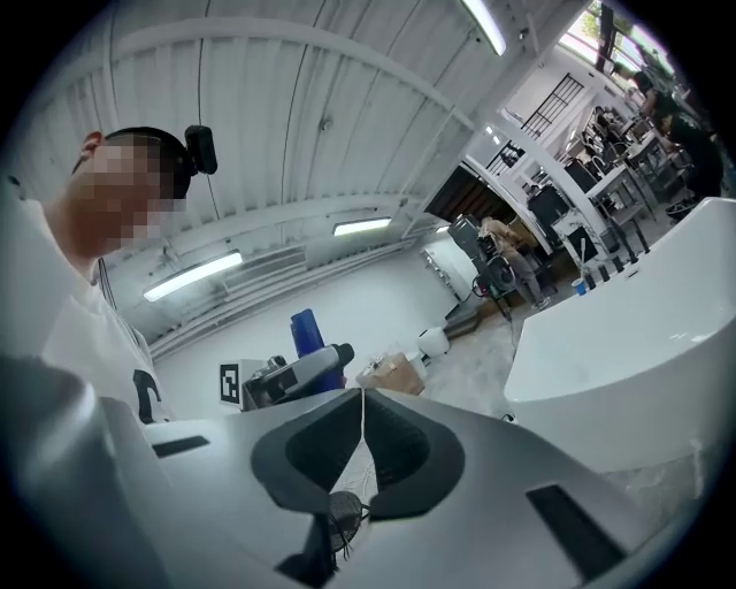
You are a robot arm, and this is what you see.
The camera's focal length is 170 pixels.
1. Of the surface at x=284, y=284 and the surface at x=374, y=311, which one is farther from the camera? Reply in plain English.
Depth comparison of the surface at x=374, y=311 and the surface at x=284, y=284: the farther is the surface at x=374, y=311.
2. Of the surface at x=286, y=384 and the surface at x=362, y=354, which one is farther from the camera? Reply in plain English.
Depth comparison of the surface at x=362, y=354 and the surface at x=286, y=384: the farther is the surface at x=362, y=354.
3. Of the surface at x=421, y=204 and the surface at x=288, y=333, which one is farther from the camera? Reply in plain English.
Depth comparison of the surface at x=288, y=333 and the surface at x=421, y=204: the farther is the surface at x=421, y=204.
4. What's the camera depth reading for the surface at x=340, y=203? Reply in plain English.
In camera coordinates, the surface at x=340, y=203 has a depth of 7.3 ft.
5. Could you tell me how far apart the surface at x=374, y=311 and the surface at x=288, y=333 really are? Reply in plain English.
The actual distance between the surface at x=374, y=311 and the surface at x=288, y=333 is close to 5.7 ft.
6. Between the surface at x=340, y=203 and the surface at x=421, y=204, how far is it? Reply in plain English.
The straight-line distance between the surface at x=421, y=204 and the surface at x=340, y=203 is 6.6 ft.
